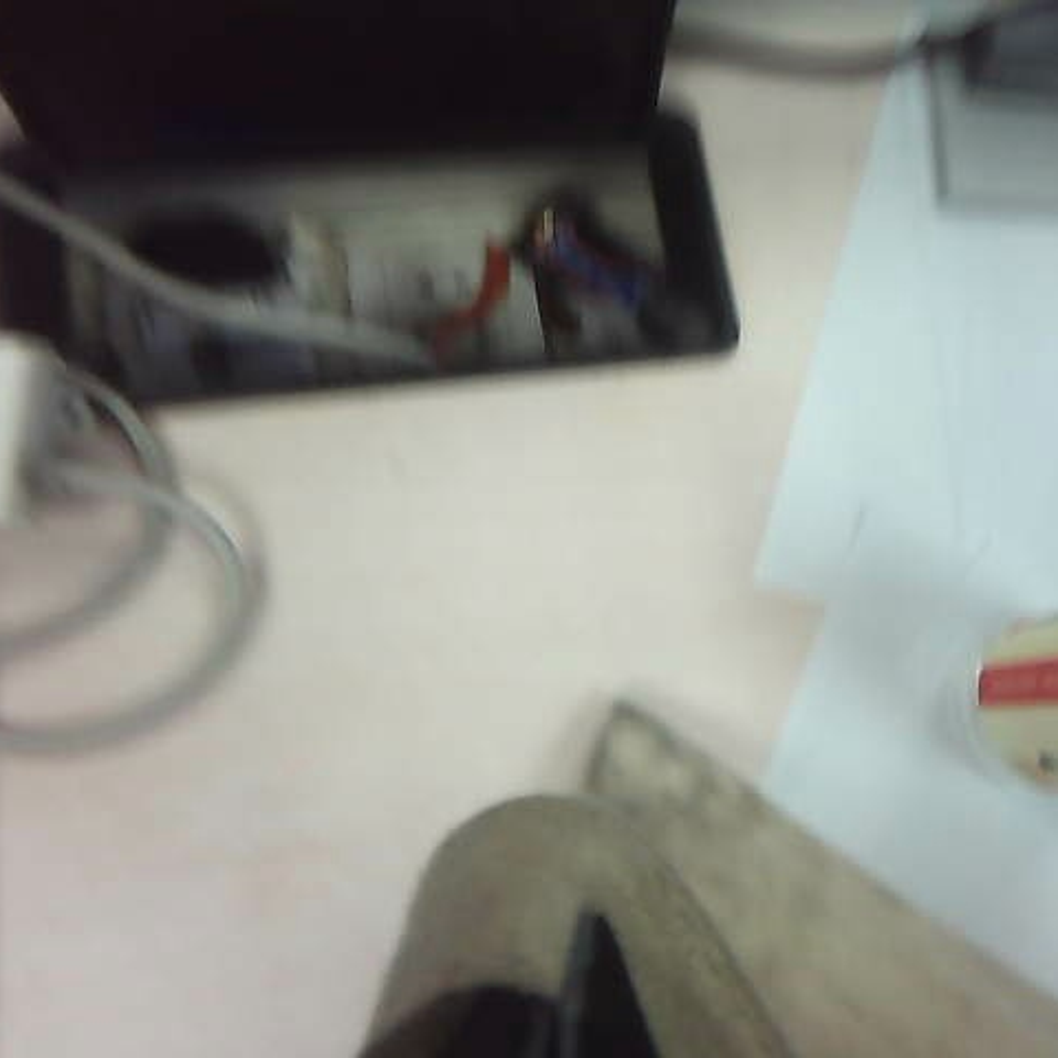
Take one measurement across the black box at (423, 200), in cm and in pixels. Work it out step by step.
Actual span ≈ 24.4 cm
Endpoints: (58, 200), (710, 200)
Span in the image = 710 - 58 = 652 px
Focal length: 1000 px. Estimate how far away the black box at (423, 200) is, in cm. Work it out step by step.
Distance = focal length * actual span / span in the image = 1000 * 24.4 / 652 = 37.4 cm
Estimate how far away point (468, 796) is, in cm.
33.7
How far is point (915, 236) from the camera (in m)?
0.424
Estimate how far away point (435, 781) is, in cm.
33.6
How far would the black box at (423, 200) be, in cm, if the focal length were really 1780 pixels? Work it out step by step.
Distance = focal length * actual span / span in the image = 1780 * 24.4 / 652 = 66.6 cm
